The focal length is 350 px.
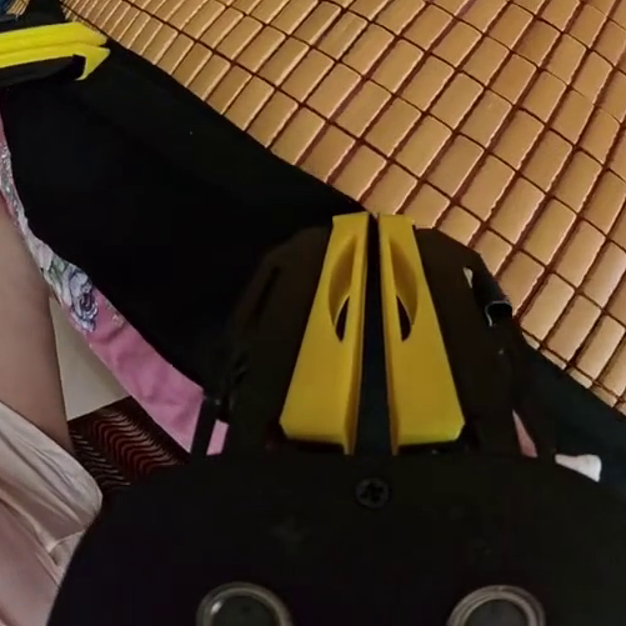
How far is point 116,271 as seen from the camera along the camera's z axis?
9.60 inches

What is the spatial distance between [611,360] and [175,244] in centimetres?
28.5

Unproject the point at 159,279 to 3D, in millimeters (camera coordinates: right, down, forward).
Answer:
(-105, -18, 232)

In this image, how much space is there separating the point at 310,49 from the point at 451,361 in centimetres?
21.8

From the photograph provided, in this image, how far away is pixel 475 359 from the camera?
70 millimetres

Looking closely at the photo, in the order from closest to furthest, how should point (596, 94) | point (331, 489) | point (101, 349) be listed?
point (331, 489), point (596, 94), point (101, 349)

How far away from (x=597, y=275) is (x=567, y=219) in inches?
1.53

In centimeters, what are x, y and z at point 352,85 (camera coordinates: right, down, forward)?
(2.1, -13.8, 18.4)

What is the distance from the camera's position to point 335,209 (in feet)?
0.654

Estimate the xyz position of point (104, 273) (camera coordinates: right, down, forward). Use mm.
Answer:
(-161, -22, 249)

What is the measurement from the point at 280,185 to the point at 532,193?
0.151m

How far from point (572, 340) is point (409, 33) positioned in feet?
0.721

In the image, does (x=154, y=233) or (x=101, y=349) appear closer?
(x=154, y=233)

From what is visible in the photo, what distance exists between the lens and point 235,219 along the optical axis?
210 mm

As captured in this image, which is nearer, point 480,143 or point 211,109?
point 480,143

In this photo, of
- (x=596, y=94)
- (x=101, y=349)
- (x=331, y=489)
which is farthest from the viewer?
(x=101, y=349)

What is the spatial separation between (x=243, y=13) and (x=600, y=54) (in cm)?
26.5

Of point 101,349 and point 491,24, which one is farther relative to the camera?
point 101,349

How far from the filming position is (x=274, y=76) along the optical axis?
195mm

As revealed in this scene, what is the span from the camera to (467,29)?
15.7 cm

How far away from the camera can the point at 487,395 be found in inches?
2.55

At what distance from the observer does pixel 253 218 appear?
20.7 centimetres

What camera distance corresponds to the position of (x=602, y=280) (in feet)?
0.524
